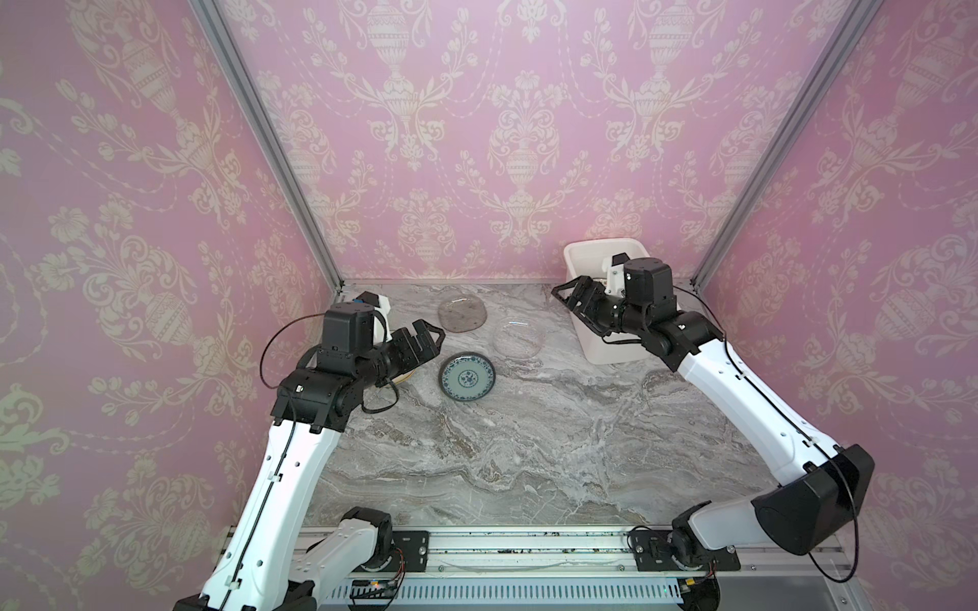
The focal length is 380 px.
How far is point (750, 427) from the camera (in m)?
0.467
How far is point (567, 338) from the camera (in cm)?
110.1
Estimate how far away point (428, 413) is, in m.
0.949
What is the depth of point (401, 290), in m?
1.228
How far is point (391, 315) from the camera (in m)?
1.156
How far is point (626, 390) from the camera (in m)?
0.993
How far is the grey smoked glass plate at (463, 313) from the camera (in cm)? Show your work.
Opposite edges: (438, 313), (488, 313)
Physical span: about 15.4 cm
Span in pixels = 488 - 438 = 50 px
Depth = focal length * physical span / span in pixels = 380 * 15.4 / 50 = 117.0 cm
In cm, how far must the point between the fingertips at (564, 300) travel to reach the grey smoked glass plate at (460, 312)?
46.7
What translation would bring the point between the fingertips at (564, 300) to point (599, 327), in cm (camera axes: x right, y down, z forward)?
5.1, 5.3, -7.3
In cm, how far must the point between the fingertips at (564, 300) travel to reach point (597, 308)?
10.8
